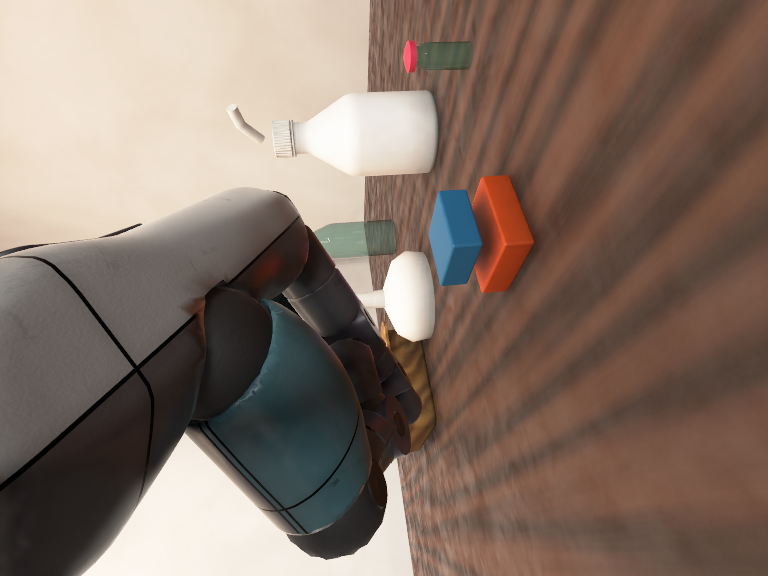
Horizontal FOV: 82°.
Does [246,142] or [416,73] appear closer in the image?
[416,73]

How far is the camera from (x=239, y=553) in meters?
1.514

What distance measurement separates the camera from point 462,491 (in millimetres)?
542

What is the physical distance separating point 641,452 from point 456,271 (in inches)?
6.37

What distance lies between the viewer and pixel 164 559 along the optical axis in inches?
58.77

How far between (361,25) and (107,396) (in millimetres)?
1390

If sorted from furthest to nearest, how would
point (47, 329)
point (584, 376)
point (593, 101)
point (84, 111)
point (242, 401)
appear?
point (84, 111) → point (584, 376) → point (593, 101) → point (242, 401) → point (47, 329)

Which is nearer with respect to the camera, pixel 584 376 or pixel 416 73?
pixel 584 376

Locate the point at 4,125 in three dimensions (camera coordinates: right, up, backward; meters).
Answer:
(-1.158, 0.496, -1.348)

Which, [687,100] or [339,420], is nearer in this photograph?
[339,420]

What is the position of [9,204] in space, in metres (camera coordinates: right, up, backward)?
(-1.365, 0.304, -1.611)

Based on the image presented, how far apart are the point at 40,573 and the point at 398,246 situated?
0.825m

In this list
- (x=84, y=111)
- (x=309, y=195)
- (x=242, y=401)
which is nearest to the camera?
(x=242, y=401)

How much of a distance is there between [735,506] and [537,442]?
16.4 centimetres

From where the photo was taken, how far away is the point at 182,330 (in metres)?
0.083

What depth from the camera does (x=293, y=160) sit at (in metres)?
1.613

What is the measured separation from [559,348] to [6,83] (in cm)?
163.7

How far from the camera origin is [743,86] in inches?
5.65

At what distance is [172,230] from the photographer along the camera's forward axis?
0.098 metres

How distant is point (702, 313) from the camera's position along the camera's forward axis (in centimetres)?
16.7

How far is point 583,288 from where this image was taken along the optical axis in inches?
9.62

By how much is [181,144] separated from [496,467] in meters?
1.487

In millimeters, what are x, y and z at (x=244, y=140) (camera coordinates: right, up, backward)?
(-477, 504, -1511)
